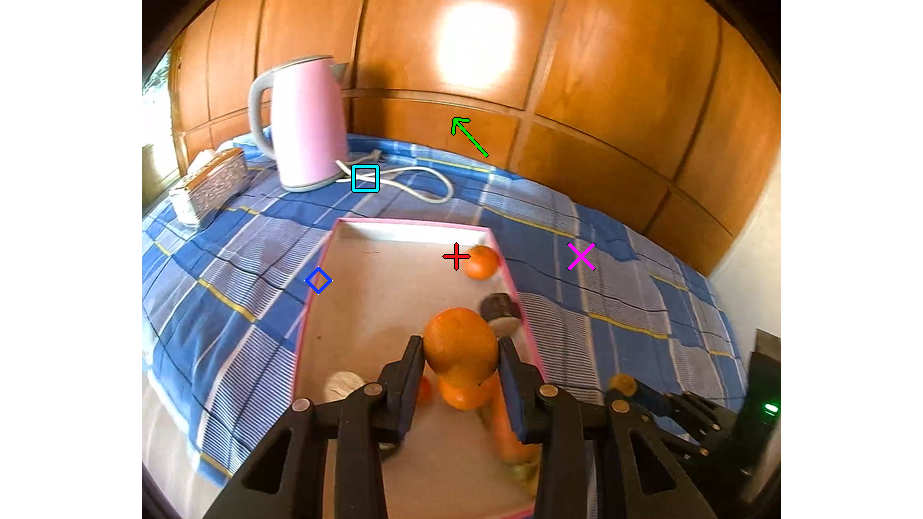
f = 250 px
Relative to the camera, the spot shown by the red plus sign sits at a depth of 29 cm.
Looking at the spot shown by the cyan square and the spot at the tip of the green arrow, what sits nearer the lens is the spot shown by the cyan square.
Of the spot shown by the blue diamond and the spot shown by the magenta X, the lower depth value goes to the spot shown by the blue diamond.
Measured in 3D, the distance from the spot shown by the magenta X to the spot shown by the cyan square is 35 cm.
